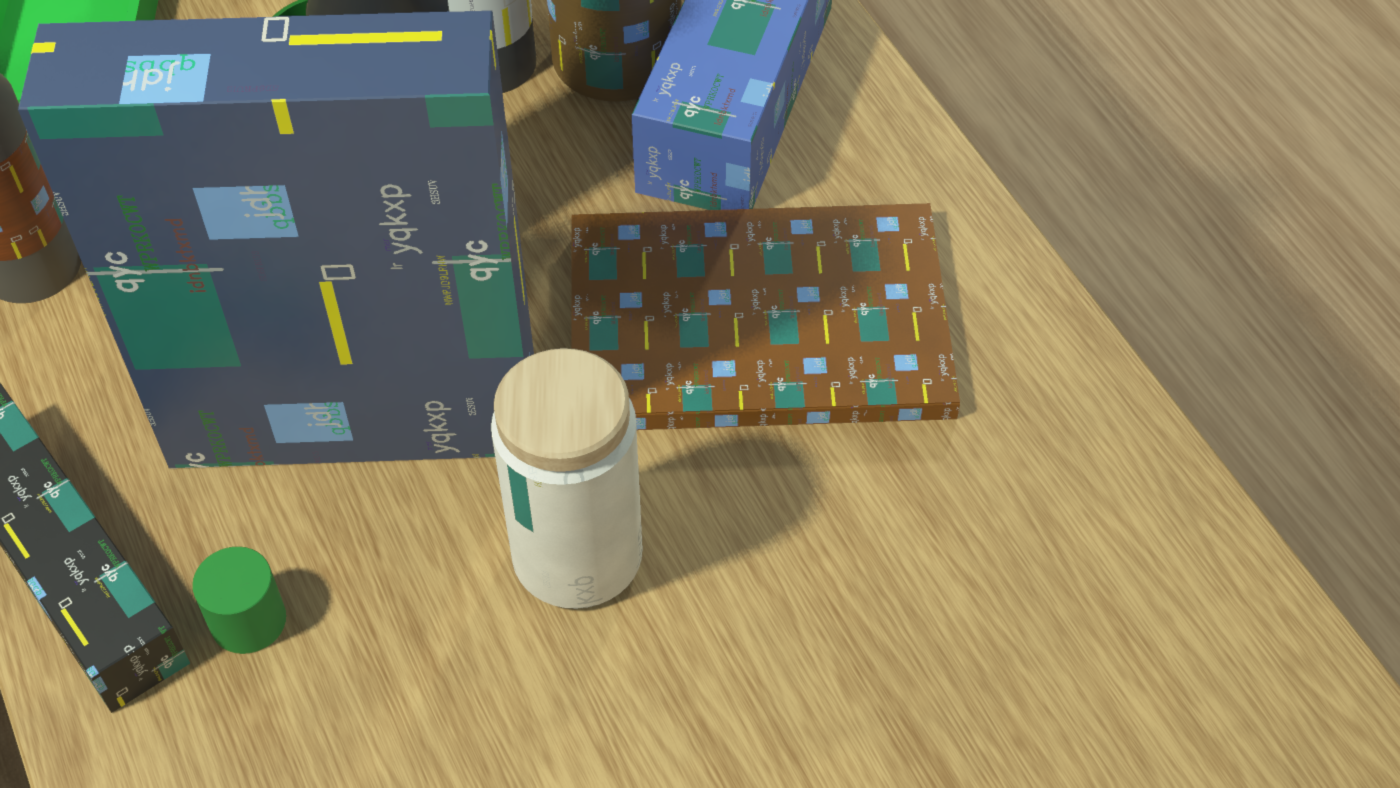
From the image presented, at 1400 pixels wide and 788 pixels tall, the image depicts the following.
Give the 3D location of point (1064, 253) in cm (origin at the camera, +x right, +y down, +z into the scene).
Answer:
(38.5, -14.8, 197.9)

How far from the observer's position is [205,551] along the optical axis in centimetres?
102.6

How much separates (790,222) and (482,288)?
0.268 metres

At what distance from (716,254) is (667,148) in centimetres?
7.1

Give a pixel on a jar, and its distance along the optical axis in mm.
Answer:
[569, 477], 899 mm

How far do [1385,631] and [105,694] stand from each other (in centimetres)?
120.5

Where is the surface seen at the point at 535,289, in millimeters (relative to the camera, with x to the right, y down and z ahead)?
(-99, -63, 1133)

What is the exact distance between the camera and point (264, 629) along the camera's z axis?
38.52 inches

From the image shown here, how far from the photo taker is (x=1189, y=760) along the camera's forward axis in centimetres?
95.4

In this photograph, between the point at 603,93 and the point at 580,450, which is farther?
the point at 603,93

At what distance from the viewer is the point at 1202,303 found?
6.365 ft

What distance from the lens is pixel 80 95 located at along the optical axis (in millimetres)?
827

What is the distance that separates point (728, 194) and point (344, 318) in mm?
293

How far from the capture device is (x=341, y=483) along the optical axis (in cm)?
105.2

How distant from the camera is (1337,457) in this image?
182.9 cm

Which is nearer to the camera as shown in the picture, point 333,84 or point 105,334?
point 333,84

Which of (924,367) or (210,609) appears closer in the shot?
(210,609)

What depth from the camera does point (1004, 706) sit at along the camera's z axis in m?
0.971

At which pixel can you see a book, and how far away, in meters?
[767, 314], 1.101 meters
